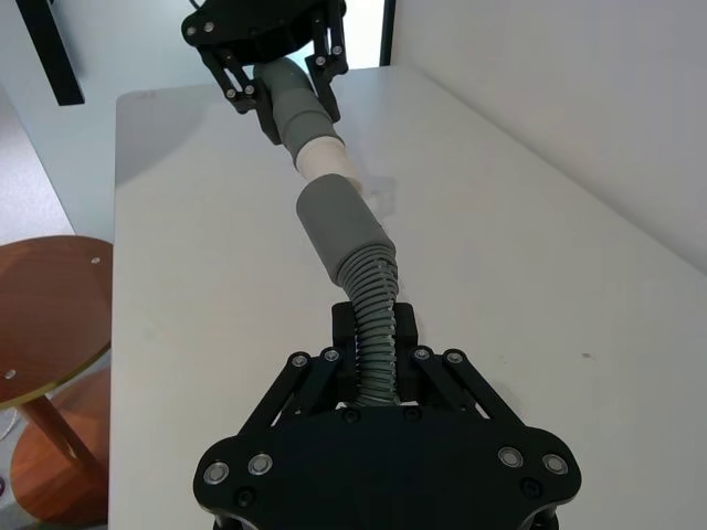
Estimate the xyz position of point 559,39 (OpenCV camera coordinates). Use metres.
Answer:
(0.247, -0.274, 0.521)

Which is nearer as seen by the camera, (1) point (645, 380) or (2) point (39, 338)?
(1) point (645, 380)

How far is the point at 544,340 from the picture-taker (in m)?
0.348

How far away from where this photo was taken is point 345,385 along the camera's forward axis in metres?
0.151

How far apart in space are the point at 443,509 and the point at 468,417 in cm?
2.8

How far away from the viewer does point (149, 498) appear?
245mm

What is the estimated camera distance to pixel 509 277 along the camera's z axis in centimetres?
40.5

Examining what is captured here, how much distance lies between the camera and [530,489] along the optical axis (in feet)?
0.323

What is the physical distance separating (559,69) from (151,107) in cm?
57.9

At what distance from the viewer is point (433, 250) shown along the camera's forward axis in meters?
0.433

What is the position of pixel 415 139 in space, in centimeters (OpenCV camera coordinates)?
(8.5, -17.7, 61.3)

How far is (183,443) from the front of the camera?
0.893 ft

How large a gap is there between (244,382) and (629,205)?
453 mm

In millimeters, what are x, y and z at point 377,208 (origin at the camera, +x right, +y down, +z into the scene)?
(24, -64, 488)

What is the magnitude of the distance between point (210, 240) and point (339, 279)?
0.958 feet

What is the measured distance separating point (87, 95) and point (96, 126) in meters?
0.060

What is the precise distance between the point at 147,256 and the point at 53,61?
1.935 feet

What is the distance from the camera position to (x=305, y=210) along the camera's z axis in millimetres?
179

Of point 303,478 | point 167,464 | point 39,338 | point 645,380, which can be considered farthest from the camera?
point 39,338

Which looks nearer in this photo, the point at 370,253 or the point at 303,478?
the point at 303,478

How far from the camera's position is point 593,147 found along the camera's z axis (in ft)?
1.690

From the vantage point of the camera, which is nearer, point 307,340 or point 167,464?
point 167,464

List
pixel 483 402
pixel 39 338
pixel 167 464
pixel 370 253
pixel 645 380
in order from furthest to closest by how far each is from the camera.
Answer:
pixel 39 338, pixel 645 380, pixel 167 464, pixel 370 253, pixel 483 402
